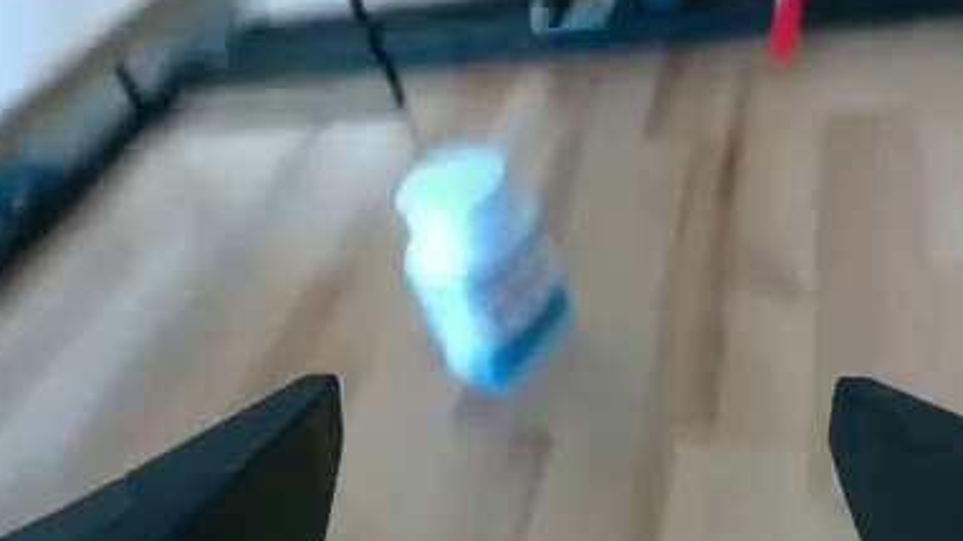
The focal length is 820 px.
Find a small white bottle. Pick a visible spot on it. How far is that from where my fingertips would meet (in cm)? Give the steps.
Where the fingertips would meet: at (591, 411), depth ~ 11.0 cm
Small white bottle: at (484, 259), depth ~ 28.3 cm
Ahead = object depth - fingertip depth = 28.3 - 11.0 = 17.3 cm
Right of the fingertips ~ -2.1 cm
Down from the fingertips ~ -2.2 cm
Total distance = sqrt(ahead**2 + right**2 + down**2) = sqrt(17.3**2 + (-2.1)**2 + (-2.2)**2) = 17.6 cm
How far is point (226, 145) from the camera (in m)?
0.53
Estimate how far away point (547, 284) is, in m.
0.31
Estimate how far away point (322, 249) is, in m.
0.42
